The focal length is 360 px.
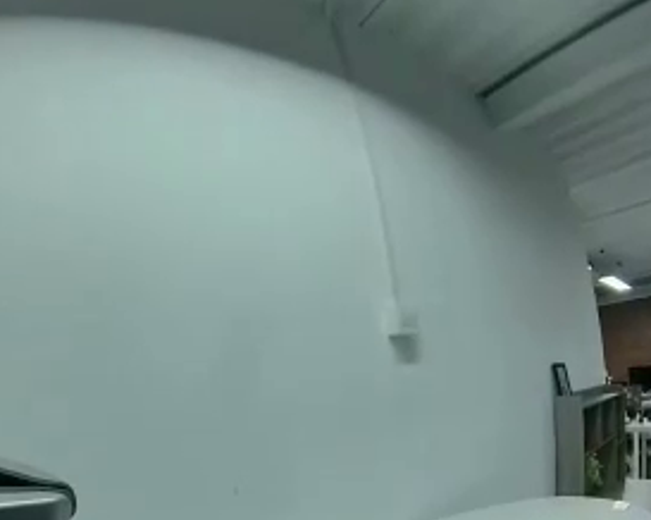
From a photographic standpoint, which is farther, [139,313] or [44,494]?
[139,313]

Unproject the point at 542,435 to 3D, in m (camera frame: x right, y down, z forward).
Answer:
(0.942, 0.654, 1.307)

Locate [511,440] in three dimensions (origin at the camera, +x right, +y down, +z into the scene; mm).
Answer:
(709, 601, 1159)

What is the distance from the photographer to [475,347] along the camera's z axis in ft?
3.837

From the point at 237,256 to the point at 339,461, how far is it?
20.46 inches

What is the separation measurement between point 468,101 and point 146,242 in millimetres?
1689

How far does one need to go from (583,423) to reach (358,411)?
1.201 metres

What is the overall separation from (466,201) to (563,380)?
3.063ft

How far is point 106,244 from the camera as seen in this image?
63.3 cm

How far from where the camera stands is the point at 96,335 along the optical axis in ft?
1.832

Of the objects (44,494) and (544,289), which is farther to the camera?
(544,289)

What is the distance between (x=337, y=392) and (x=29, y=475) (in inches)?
27.75

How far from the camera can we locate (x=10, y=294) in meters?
0.501

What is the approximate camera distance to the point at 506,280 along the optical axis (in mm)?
1426

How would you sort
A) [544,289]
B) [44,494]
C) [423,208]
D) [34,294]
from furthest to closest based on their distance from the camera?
[544,289] > [423,208] > [34,294] > [44,494]

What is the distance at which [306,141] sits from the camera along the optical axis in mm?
1034

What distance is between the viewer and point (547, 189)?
207.3 cm

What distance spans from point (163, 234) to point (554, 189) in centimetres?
226.5

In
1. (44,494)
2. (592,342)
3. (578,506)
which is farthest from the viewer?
(592,342)

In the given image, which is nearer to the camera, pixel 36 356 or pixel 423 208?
pixel 36 356

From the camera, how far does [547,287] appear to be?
1662mm

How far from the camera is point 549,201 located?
79.81 inches

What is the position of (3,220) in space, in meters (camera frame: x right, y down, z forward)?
(-0.578, -0.122, 0.541)
